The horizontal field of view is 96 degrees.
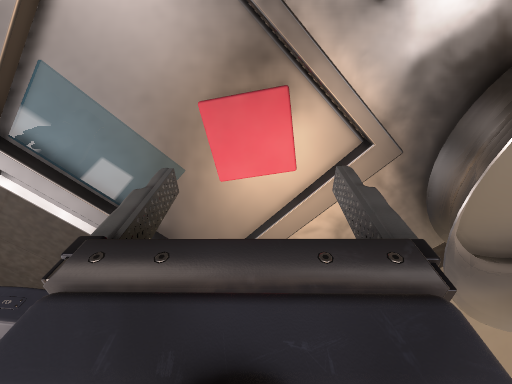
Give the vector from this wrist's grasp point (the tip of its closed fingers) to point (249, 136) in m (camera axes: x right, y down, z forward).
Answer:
(-0.006, -0.055, 0.103)

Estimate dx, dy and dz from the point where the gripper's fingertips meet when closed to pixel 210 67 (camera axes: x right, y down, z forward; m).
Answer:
(-0.046, -0.120, 0.074)

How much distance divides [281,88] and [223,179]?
0.127m

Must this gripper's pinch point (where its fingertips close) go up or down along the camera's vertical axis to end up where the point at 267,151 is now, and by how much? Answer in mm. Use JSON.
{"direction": "up", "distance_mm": 39}

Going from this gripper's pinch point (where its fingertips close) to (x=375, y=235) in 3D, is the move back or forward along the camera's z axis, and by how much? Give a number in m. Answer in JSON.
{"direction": "back", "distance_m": 0.063}

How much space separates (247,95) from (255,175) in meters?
0.095

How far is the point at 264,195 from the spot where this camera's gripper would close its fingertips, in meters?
0.154

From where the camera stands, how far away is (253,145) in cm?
27.2

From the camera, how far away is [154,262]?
2.76 inches

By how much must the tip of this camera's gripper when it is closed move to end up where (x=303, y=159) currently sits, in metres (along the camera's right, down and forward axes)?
(0.060, -0.032, 0.124)

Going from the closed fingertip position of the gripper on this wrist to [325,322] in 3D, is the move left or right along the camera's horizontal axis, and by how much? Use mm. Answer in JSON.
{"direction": "right", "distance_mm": 17}

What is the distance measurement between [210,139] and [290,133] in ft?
0.305

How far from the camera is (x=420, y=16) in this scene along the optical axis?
0.226 m

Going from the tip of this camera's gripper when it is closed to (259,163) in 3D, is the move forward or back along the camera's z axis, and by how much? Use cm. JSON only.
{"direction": "forward", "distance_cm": 12.0}

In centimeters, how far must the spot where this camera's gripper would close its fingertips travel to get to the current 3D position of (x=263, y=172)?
12.7

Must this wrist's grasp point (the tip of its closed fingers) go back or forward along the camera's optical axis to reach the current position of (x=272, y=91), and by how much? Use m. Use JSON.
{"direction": "forward", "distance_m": 0.077}

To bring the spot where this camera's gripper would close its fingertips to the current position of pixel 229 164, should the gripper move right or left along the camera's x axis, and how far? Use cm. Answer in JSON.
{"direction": "left", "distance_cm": 3.2}

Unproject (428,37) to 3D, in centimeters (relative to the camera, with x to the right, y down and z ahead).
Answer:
(17.5, -15.7, 23.4)

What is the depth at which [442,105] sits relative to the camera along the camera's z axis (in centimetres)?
26.7

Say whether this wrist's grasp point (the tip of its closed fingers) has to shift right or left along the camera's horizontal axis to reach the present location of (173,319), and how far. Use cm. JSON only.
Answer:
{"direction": "left", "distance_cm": 1.8}
